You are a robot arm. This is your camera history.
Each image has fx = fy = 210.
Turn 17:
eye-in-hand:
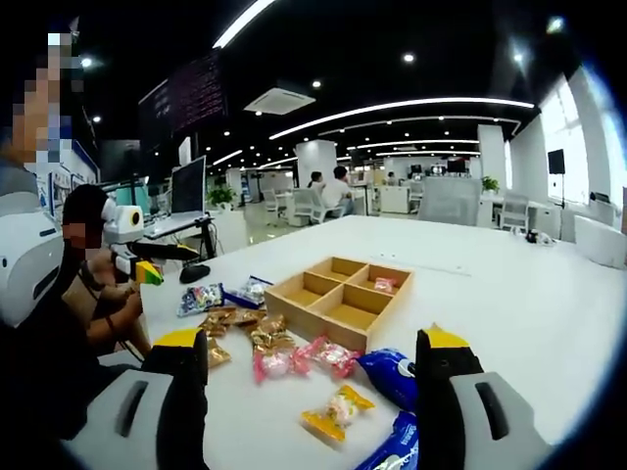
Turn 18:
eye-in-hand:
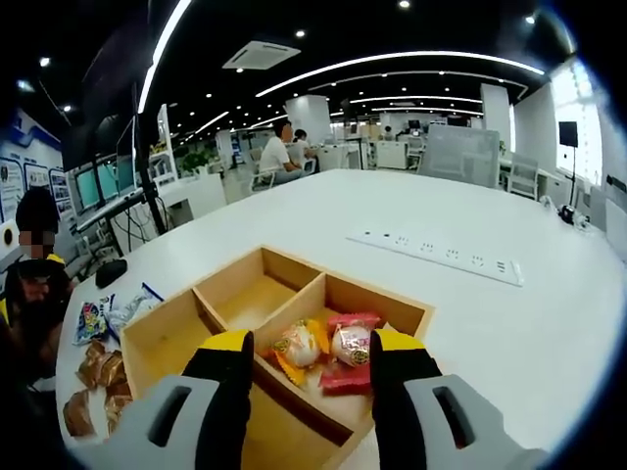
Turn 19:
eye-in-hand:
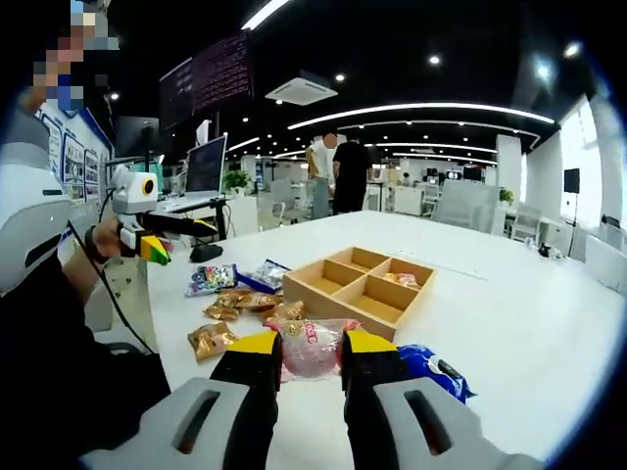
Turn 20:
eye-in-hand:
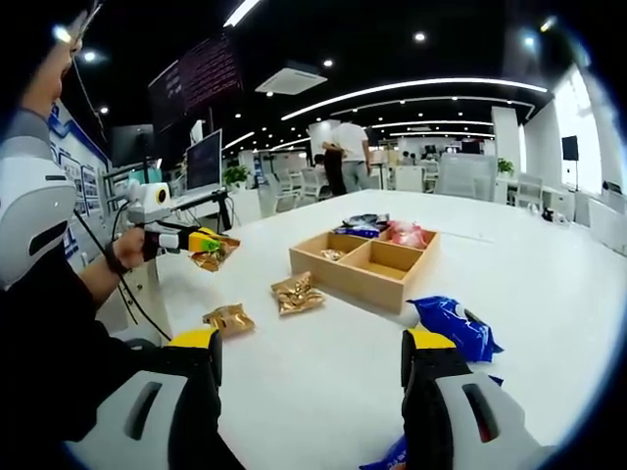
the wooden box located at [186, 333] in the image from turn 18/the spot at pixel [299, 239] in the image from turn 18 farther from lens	the spot at pixel [299, 239] in the image from turn 18
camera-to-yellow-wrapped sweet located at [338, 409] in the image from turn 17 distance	14.7 centimetres
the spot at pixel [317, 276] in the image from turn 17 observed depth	40.3 centimetres
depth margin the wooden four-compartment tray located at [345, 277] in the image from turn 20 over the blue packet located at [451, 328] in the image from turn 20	12.1 centimetres
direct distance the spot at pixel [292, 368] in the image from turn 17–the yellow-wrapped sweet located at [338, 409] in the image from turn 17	9.3 centimetres
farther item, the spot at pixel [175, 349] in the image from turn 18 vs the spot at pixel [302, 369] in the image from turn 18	the spot at pixel [175, 349] in the image from turn 18
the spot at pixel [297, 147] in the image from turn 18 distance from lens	293.1 centimetres
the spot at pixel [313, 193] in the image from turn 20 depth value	391.9 centimetres
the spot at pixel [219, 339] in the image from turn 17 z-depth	28.7 centimetres
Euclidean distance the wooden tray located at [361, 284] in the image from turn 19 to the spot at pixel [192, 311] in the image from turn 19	29.0 centimetres
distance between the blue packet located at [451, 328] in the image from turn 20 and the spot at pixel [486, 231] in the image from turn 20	44.7 centimetres
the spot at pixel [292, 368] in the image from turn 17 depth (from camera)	22.5 centimetres
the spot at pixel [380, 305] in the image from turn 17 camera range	31.5 centimetres
